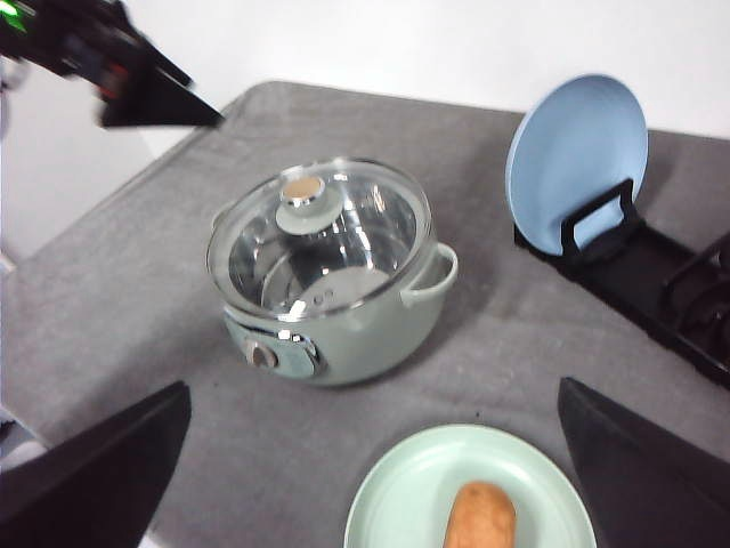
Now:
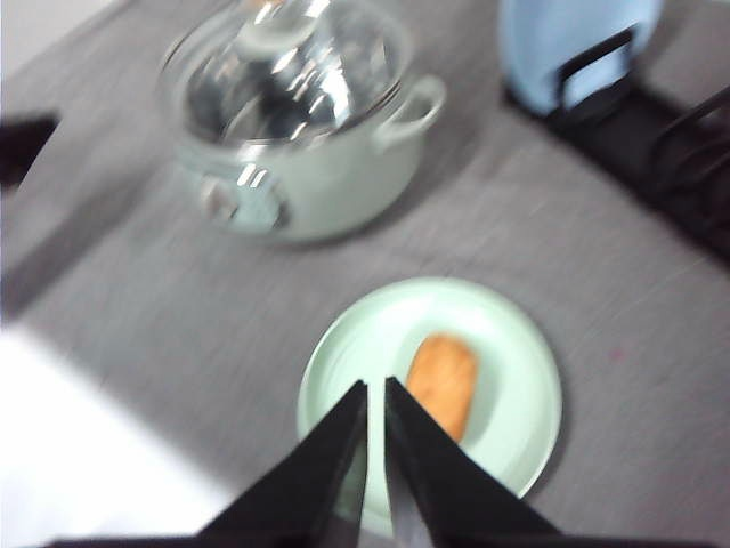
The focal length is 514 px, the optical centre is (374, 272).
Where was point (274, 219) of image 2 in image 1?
[311, 371]
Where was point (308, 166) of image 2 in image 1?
[344, 324]
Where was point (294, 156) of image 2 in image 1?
[329, 319]
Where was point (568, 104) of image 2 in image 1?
[577, 247]
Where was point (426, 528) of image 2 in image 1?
on the gripper
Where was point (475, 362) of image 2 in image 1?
[513, 511]
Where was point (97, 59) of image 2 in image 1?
[146, 211]
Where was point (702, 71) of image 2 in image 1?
[699, 206]
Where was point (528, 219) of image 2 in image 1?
[551, 357]
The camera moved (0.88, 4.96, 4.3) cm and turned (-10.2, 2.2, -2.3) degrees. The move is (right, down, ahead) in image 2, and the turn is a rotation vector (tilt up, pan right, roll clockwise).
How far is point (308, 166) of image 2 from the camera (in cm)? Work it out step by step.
Same point in image 1: (344, 324)
Lens distortion: small
Corrected for the turn = (344, 324) rotated by (10.2, -2.2, 2.3) degrees = (324, 231)
Parallax in y = 231 - 166 = 65 px
Pixels from centre = 231 - 272 = -41 px
Depth = (focal length * move down - pixels from centre * move ahead) / parallax = (514 * 4.96 - (-41) * 4.3) / 65 = (2549.44 - (-176.3)) / 65 = 2725.74 / 65 = 41.9 cm
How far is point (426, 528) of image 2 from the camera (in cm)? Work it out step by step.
Same point in image 1: it moves with the camera, so can't triangulate
Depth by eye ≈ 6.3 cm
